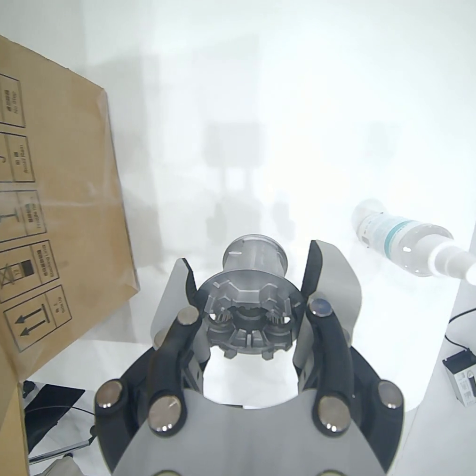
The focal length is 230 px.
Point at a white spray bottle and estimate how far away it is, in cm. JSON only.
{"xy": [408, 245], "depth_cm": 16.8}
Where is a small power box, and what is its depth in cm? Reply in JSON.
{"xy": [467, 377], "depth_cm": 86.5}
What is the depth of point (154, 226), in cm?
27.8
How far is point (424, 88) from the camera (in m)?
0.21
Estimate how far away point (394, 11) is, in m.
0.20
